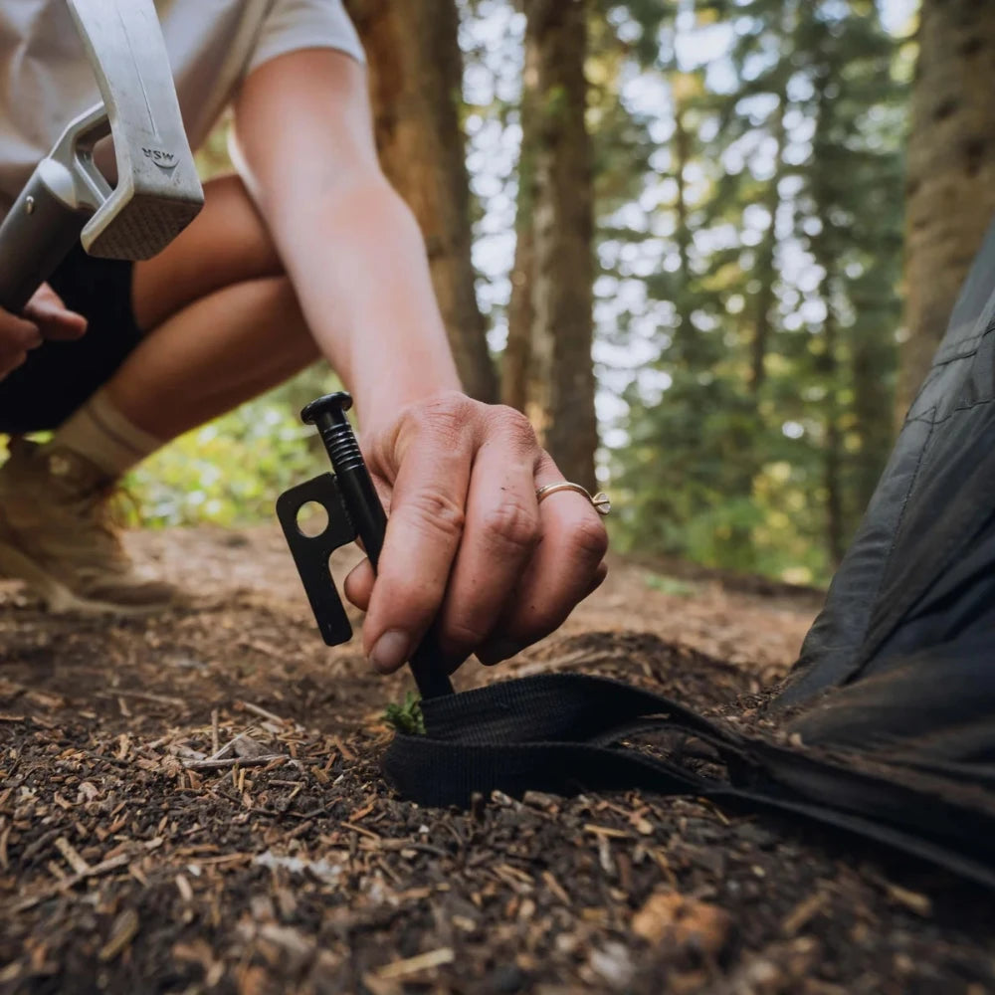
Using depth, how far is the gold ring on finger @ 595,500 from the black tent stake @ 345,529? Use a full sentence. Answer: The vector from the gold ring on finger @ 595,500 to the black tent stake @ 345,529 has a length of 85 millimetres.
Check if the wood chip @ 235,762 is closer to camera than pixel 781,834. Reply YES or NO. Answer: NO
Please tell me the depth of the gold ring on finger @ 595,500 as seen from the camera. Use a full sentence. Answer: The z-distance from the camera to the gold ring on finger @ 595,500 is 358 millimetres.
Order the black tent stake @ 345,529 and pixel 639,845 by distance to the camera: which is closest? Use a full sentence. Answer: Comparing the black tent stake @ 345,529 with pixel 639,845, the nearer to the camera is pixel 639,845.
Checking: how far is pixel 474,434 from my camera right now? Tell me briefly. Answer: The z-distance from the camera to pixel 474,434 is 338 millimetres.
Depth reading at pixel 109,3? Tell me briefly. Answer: The z-distance from the camera to pixel 109,3 is 326 millimetres.
